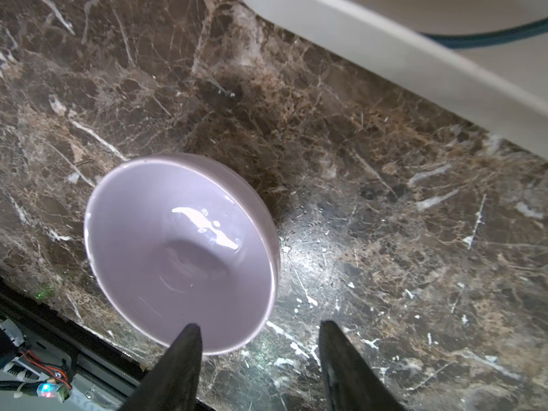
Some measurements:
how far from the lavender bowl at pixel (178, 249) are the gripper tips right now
Around 11 cm.
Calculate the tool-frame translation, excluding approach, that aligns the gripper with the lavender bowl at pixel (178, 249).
Left: 6 cm, down: 2 cm.
